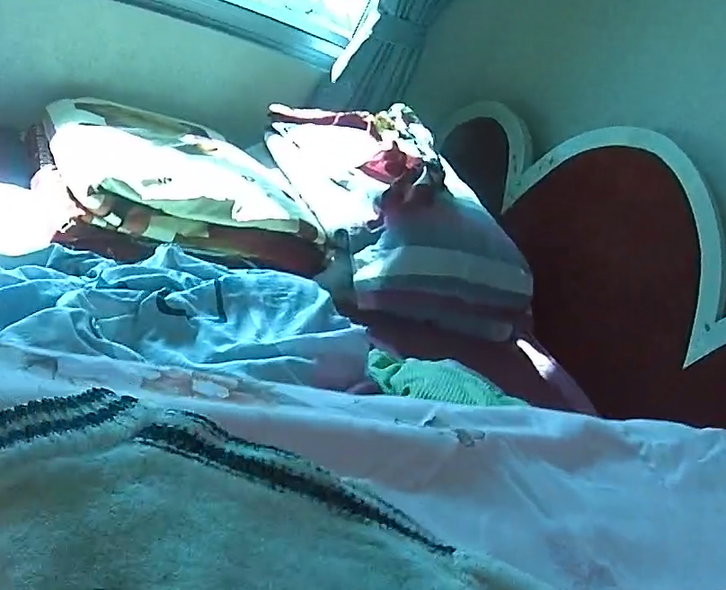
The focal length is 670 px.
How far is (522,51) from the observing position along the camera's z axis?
190.7cm

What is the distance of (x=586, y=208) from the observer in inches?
63.40

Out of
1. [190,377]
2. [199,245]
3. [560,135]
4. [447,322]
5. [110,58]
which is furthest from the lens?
[560,135]

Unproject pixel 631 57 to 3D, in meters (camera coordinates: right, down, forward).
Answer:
(0.718, -0.660, 1.619)

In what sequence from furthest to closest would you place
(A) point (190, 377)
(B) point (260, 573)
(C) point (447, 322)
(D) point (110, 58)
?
1. (D) point (110, 58)
2. (C) point (447, 322)
3. (A) point (190, 377)
4. (B) point (260, 573)

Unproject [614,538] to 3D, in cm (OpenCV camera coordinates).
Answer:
(16.2, 14.3, 38.2)

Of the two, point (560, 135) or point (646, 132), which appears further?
point (560, 135)

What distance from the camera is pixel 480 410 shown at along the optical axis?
1.438 feet

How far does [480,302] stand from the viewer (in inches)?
53.60

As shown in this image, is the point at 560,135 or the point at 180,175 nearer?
the point at 180,175

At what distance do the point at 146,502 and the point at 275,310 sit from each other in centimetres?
73.4

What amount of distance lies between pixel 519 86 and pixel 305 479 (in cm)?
190.3

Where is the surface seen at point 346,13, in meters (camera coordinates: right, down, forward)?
(-0.027, -0.941, 2.092)

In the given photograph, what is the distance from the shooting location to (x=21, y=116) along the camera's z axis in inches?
57.74

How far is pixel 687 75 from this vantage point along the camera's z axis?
1492 mm

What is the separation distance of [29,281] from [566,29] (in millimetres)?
1645

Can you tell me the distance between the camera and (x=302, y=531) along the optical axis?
18.2 cm

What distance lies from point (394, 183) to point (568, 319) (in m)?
0.569

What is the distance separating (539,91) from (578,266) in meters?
0.577

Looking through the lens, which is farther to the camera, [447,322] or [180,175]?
[447,322]

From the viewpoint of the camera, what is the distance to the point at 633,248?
1487 millimetres

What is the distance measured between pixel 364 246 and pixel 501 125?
0.813 m

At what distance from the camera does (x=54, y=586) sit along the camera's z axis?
0.137 meters
